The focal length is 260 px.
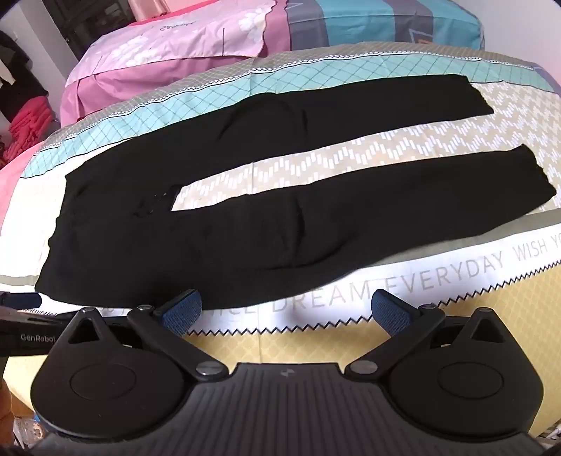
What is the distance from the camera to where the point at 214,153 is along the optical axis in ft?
1.175

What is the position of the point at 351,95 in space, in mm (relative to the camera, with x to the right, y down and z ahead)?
(99, -201, 354)

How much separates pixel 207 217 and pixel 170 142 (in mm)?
187

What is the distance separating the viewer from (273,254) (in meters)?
0.249

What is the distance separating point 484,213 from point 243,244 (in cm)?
26.5

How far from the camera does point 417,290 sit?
217 millimetres

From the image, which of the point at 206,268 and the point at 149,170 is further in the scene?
the point at 149,170

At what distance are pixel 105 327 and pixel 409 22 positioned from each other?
1059 mm

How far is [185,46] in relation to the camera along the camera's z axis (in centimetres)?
70.7

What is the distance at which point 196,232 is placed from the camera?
0.933 feet

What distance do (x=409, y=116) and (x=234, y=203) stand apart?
26.7 centimetres

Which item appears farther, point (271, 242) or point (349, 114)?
point (349, 114)

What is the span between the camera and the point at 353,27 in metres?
0.675

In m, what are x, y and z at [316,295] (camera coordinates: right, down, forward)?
(0.028, 0.063, 0.242)

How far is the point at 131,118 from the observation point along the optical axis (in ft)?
1.442

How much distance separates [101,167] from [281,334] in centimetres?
42.7

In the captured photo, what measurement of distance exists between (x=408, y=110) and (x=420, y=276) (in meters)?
0.241

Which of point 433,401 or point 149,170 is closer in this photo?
point 433,401

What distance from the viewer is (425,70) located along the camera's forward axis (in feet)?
1.160

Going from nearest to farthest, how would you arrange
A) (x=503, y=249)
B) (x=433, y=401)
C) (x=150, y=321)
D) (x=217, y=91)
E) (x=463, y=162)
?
1. (x=433, y=401)
2. (x=150, y=321)
3. (x=503, y=249)
4. (x=463, y=162)
5. (x=217, y=91)

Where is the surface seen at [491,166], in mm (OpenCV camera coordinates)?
(262, -78, 252)

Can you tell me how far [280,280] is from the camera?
0.248 meters

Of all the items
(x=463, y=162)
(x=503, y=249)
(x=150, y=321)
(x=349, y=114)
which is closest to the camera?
(x=150, y=321)
